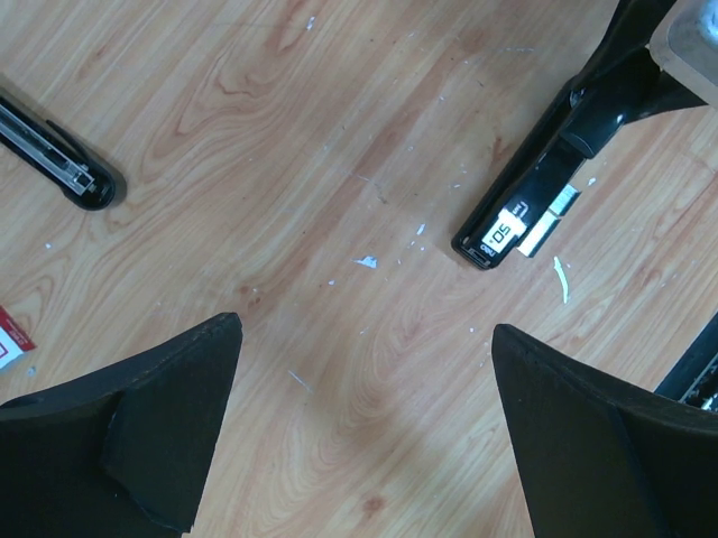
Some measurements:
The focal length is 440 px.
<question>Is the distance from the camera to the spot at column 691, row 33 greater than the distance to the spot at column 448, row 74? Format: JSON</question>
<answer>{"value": false}</answer>
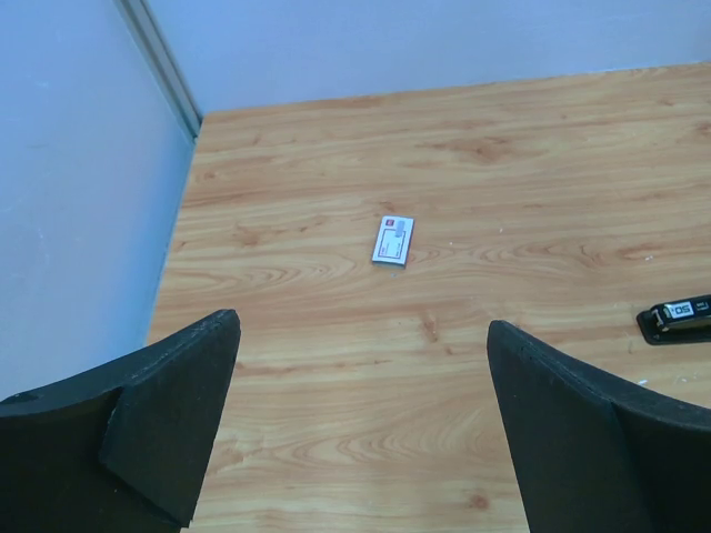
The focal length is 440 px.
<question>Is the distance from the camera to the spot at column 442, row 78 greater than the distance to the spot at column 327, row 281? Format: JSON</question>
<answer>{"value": true}</answer>
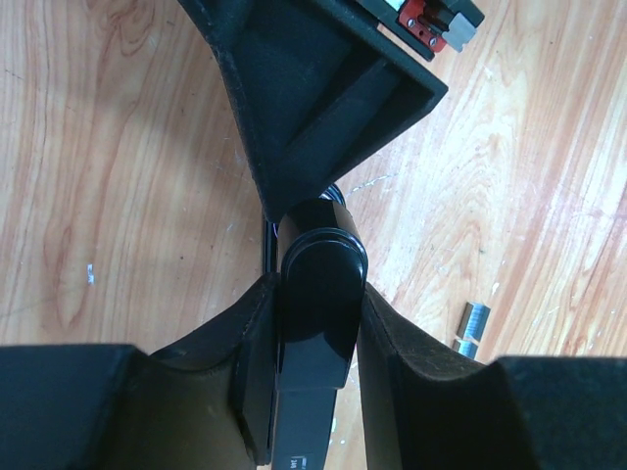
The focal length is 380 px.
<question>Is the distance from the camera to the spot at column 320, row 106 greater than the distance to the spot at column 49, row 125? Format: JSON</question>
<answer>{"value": false}</answer>
